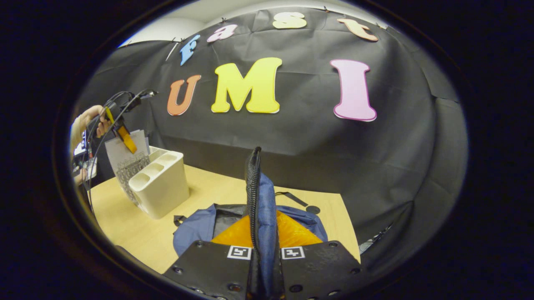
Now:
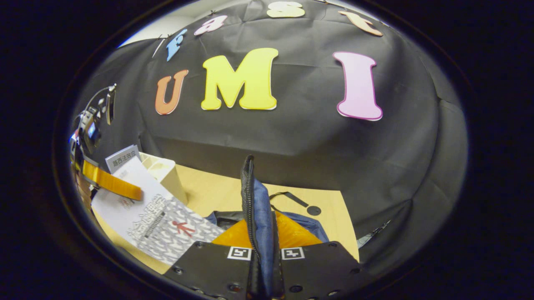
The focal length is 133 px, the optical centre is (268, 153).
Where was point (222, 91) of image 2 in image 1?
[231, 96]
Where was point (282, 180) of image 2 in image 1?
[282, 181]
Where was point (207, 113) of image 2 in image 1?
[216, 115]
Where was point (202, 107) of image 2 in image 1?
[212, 110]
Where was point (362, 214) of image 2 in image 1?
[363, 217]
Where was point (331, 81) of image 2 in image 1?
[328, 87]
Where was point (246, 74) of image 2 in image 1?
[253, 81]
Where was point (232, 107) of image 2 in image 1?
[239, 110]
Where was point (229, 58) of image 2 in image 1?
[239, 66]
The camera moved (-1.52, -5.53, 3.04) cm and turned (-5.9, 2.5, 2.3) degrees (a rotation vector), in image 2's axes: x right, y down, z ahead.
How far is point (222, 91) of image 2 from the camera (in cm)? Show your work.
Match in image 1: (231, 96)
Lens distortion: too large to triangulate
Estimated depth ≈ 47.6 cm
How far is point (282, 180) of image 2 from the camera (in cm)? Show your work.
Match in image 1: (282, 181)
Lens distortion: small
With the camera's turn undone = (282, 181) rotated by (5.9, -2.5, -2.3) degrees = (277, 166)
Shift in y = 166 − 180 = -14 px
Pixels from centre = 166 − 153 = 13 px
Depth = (focal length × move down − pixels from centre × move ahead) ÷ shift = (133 × (-5.53) − 13 × 3.04) ÷ (-14) = (-735.49 − 39.52) ÷ (-14) = -775.01 ÷ (-14) = 55.4 cm
